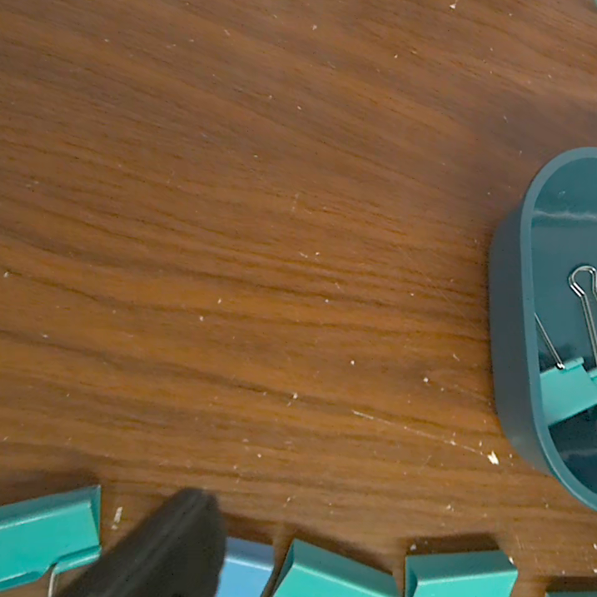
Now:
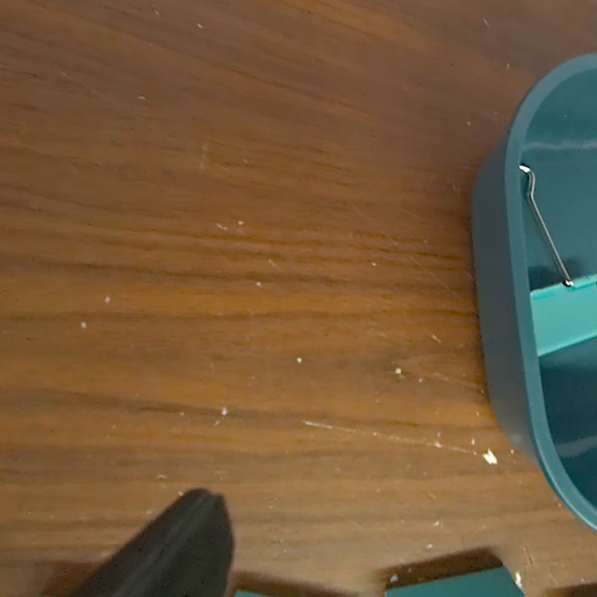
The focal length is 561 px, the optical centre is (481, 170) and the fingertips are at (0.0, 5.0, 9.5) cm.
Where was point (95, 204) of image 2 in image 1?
[217, 230]
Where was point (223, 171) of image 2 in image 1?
[308, 214]
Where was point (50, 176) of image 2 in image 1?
[187, 207]
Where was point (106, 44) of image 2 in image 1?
[235, 116]
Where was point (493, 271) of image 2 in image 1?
[507, 309]
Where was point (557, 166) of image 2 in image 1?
[558, 232]
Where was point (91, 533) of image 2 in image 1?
[192, 478]
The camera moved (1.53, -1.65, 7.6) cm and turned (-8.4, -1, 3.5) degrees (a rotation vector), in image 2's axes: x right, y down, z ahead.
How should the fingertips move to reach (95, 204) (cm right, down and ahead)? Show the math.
Same point in image 1: (217, 230)
Lens distortion: small
Corrected for the turn = (217, 230) rotated by (8.4, 1, -3.5) degrees = (232, 163)
Parallax in x = 232 - 95 = 137 px
Pixels from centre = 232 - 481 = -249 px
Depth = (focal length · move right - pixels from centre · move ahead) / parallax = (561 · 1.53 - (-249) · 7.6) / 137 = (858.33 - (-1892.4)) / 137 = 2750.73 / 137 = 20.1 cm
Right of the camera = (x - centre x) · depth / focal length = (95 - 481) · 20.1 / 561 = -13.8 cm
Down from the camera = (y - centre y) · depth / focal length = (204 - 170) · 20.1 / 561 = 1.2 cm
Offset = (right, down, depth) - fingertips = (-13.8, 1.2, 20.1) - (0.0, 5.0, 9.5) = (-13.8, -3.8, 10.6) cm
If I closed now, would that point be between the fingertips? no
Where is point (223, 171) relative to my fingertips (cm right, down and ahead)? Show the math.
Same point in image 1: (308, 214)
Lens distortion: small
Corrected for the turn = (308, 214) rotated by (8.4, 1, -3.5) degrees = (319, 142)
Parallax in x = 319 - 223 = 96 px
Pixels from centre = 319 - 481 = -162 px
Depth = (focal length · move right - pixels from centre · move ahead) / parallax = (561 · 1.53 - (-162) · 7.6) / 96 = (858.33 - (-1231.2)) / 96 = 2089.53 / 96 = 21.8 cm
Right of the camera = (x - centre x) · depth / focal length = (223 - 481) · 21.8 / 561 = -10.0 cm
Down from the camera = (y - centre y) · depth / focal length = (171 - 170) · 21.8 / 561 = 0.0 cm
Offset = (right, down, depth) - fingertips = (-10.0, 0.0, 21.8) - (0.0, 5.0, 9.5) = (-10.0, -5.0, 12.3) cm
If I closed now, would that point be between the fingertips? no
